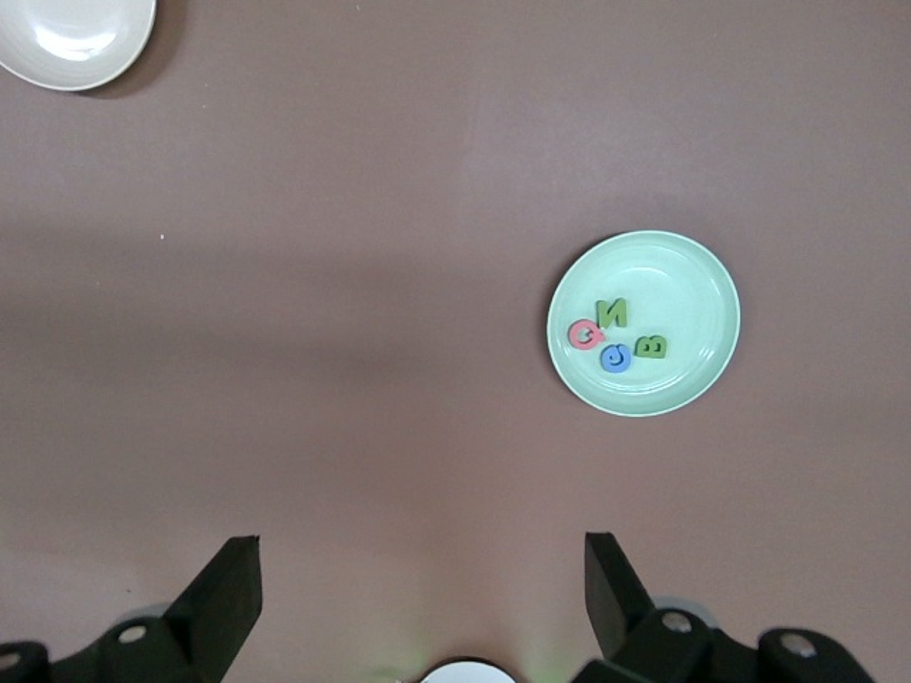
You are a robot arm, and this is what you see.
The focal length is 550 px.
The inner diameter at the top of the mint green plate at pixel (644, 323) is 187 mm.
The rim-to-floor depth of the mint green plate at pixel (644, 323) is 20 mm.
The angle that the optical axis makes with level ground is 76°.
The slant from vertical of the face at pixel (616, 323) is 86°.
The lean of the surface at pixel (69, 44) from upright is 90°.
